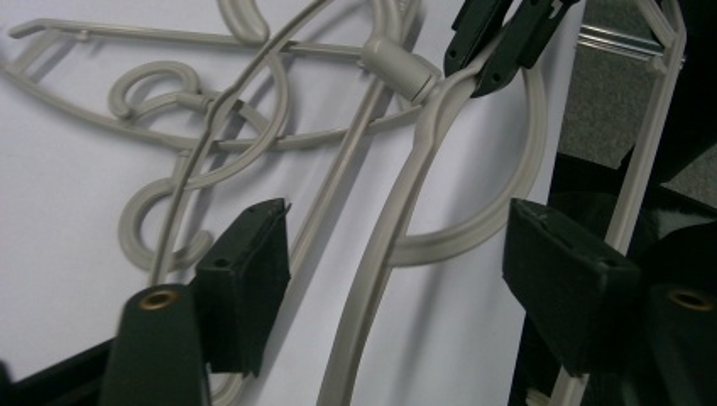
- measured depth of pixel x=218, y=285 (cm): 6.9
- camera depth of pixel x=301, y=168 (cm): 25.9
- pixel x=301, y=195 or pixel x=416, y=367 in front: pixel x=416, y=367
